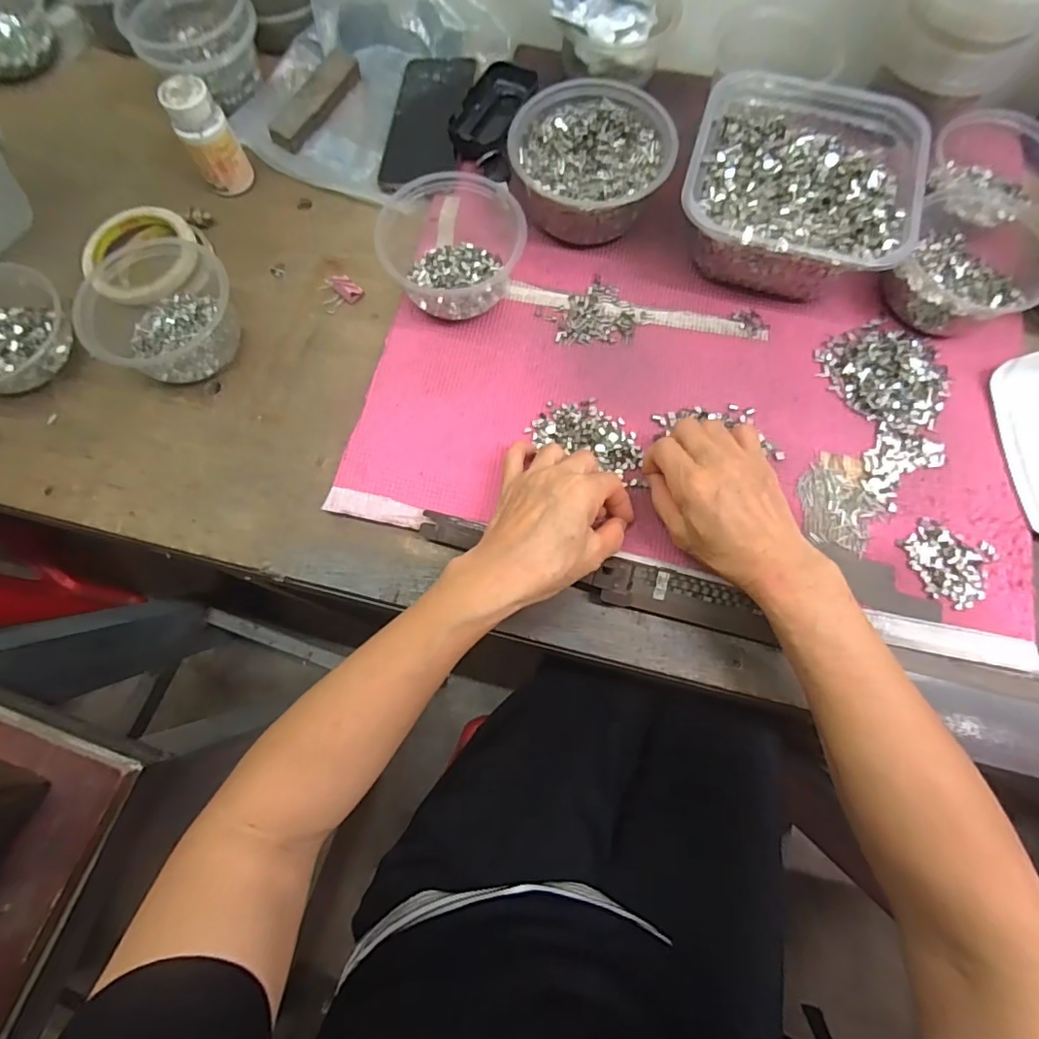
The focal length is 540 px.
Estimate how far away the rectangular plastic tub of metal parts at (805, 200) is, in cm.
45.7
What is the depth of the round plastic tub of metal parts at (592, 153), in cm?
47.1
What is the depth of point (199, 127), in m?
0.469
